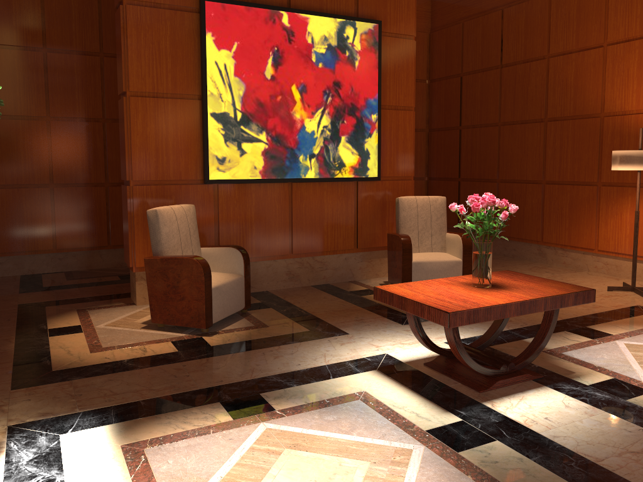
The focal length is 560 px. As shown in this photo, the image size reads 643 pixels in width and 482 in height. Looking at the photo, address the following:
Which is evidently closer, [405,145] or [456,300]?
[456,300]

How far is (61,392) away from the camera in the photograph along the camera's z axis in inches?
127

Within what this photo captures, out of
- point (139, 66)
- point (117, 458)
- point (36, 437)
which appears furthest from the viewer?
point (139, 66)

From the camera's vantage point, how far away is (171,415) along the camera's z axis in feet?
9.58

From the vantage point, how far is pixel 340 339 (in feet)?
13.7

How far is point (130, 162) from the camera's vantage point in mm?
5052

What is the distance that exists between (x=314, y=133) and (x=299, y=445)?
374cm

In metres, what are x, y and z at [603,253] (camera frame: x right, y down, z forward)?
(3.32, 0.41, 6.55)

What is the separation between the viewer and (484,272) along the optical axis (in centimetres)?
346

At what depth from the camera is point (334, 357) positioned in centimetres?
379

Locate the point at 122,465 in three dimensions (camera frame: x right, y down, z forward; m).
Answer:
(-0.87, 1.08, 2.43)

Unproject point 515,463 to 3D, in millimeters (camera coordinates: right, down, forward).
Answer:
(848, 1072, 2436)

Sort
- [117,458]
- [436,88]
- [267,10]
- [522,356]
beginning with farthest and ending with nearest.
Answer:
[436,88] > [267,10] > [522,356] > [117,458]

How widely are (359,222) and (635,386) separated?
3399mm

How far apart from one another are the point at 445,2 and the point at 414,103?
3261 millimetres

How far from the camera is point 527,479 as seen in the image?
231 cm

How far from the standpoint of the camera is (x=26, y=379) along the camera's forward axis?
3418mm

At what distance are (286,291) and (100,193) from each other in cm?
291

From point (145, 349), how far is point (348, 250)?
2.79 meters

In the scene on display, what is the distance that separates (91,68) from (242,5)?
8.39 feet

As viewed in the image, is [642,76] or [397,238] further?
[642,76]

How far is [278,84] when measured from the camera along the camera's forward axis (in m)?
5.57

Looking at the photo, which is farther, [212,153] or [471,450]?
[212,153]
